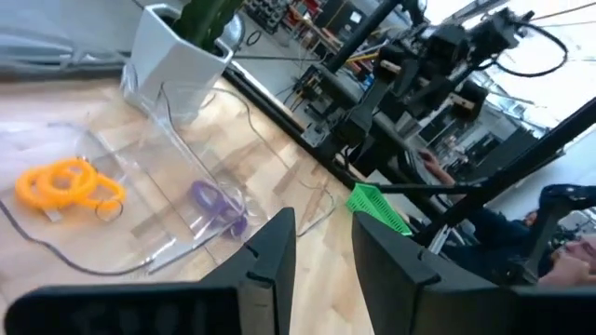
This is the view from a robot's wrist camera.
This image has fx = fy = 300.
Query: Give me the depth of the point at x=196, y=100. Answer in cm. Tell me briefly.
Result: Somewhere near 49.9 cm.
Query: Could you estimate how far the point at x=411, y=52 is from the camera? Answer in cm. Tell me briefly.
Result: 49.4 cm or so.
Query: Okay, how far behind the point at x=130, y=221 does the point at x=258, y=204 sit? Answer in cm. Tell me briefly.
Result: 13.6 cm more distance.
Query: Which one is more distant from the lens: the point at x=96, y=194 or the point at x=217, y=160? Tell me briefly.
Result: I'd go with the point at x=217, y=160.
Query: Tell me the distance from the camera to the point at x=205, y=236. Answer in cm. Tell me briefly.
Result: About 32.9 cm from the camera.
